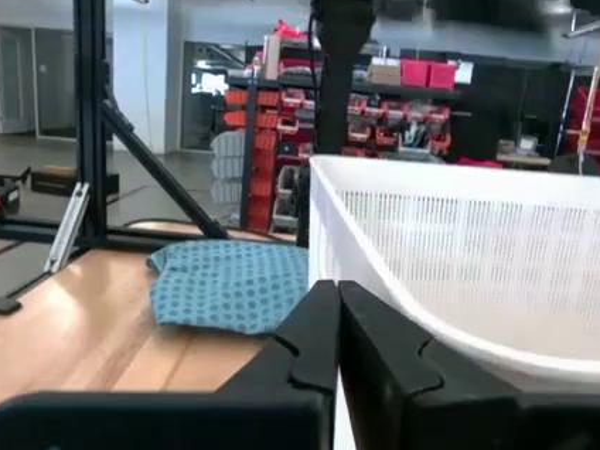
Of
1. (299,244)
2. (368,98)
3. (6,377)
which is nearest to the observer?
(6,377)

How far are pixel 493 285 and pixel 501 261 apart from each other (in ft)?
0.066

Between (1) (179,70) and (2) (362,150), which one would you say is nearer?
(2) (362,150)

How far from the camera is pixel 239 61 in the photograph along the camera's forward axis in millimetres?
4609

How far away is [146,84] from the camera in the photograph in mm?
4559

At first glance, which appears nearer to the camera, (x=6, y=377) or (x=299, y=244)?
(x=6, y=377)

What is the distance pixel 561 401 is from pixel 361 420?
5.2 centimetres

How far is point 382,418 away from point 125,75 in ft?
16.501

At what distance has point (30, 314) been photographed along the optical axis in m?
0.501

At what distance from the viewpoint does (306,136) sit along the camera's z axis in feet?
7.420

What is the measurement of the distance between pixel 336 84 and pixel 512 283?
39.1cm

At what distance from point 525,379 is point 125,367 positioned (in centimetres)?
41.4

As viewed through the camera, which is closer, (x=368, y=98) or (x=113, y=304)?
(x=113, y=304)

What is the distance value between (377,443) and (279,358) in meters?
0.022

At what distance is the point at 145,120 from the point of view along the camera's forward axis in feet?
15.177

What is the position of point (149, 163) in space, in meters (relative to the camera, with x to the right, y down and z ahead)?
(-0.233, -0.095, 0.701)

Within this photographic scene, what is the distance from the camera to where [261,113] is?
2.338 meters

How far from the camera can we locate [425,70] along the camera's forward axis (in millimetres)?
2058

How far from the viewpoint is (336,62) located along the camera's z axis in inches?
24.91

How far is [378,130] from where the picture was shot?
2113mm

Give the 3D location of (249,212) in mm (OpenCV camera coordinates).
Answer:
(-273, -66, 2483)

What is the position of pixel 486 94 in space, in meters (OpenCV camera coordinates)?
(0.888, -0.626, 2.198)

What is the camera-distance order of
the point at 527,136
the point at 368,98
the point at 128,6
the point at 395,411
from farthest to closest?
the point at 128,6 > the point at 527,136 > the point at 368,98 > the point at 395,411
